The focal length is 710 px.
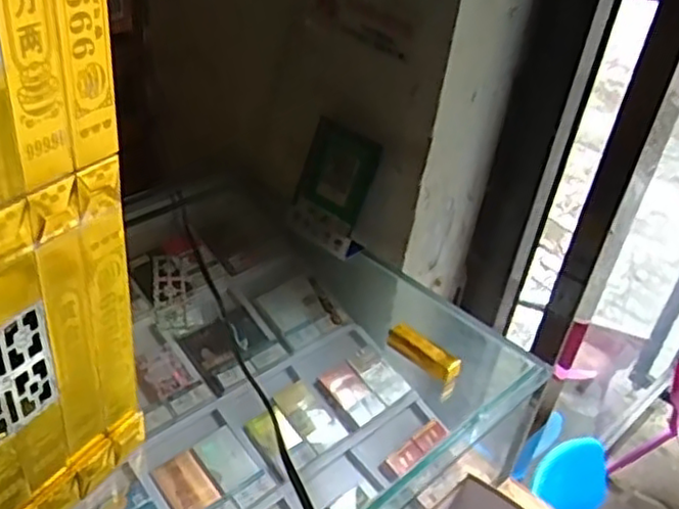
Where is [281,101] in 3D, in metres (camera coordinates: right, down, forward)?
(-0.083, -0.218, 1.007)

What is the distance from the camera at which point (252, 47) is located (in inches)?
39.68

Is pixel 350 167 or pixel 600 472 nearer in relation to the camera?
pixel 350 167

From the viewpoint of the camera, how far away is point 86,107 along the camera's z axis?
469 mm

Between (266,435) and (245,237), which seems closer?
(266,435)

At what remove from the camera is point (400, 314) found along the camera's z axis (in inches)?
39.66

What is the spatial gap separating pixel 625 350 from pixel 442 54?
52.88 inches

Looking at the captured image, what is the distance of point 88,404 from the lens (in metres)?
0.60

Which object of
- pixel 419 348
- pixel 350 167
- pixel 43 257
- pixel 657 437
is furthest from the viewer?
pixel 657 437

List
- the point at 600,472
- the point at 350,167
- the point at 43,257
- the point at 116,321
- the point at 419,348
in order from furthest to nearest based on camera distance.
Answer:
the point at 600,472 > the point at 350,167 > the point at 419,348 > the point at 116,321 > the point at 43,257

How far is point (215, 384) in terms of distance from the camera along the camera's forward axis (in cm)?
88.5

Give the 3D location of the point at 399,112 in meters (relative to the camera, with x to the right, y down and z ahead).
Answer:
(0.074, -0.177, 0.891)

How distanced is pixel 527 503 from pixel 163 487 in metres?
0.49

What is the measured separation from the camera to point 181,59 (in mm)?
1100

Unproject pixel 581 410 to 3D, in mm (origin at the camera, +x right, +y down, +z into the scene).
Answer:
(648, 419, 1943)

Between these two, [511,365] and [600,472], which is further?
[600,472]

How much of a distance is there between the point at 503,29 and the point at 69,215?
2.048ft

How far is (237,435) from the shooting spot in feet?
2.84

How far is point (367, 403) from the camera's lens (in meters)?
0.97

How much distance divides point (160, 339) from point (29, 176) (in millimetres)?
497

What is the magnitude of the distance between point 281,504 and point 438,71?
549 mm

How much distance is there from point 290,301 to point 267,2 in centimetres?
41.6

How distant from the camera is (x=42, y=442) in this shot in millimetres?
562
